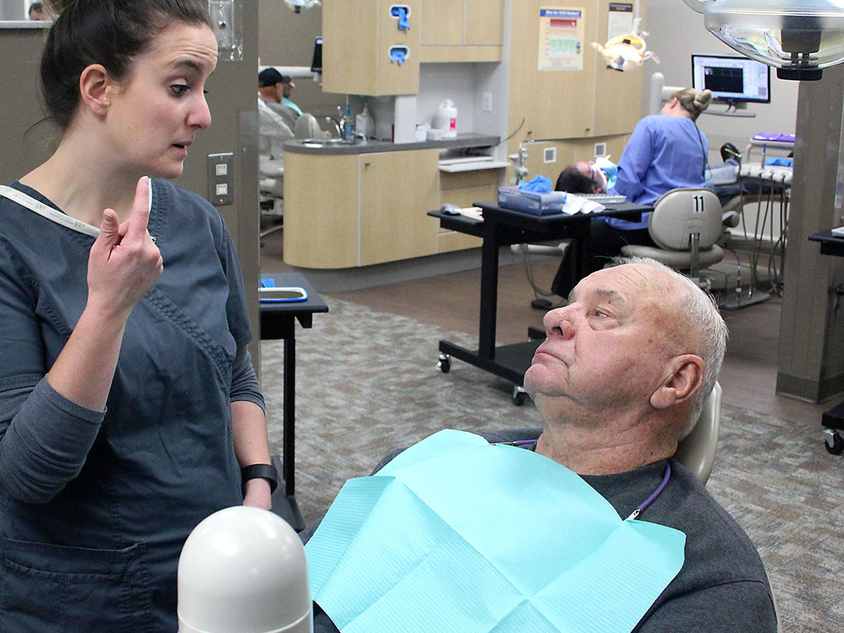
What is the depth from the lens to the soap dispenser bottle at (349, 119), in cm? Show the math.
Opposite edges: (349, 96), (347, 141)
Real span across the view ≈ 30.1 cm
Apparent span = √((349 − 347)² + (141 − 96)²) = 45 px
Focal length ≈ 960 px
Distance from the camera = focal length × real span ÷ apparent span = 960 × 30.1 ÷ 45 = 642.1 cm
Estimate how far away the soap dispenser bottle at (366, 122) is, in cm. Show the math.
Opposite edges: (364, 104), (364, 141)
Real span across the view ≈ 24.2 cm
Apparent span = 141 − 104 = 37 px
Distance from the camera = focal length × real span ÷ apparent span = 960 × 24.2 ÷ 37 = 627.9 cm
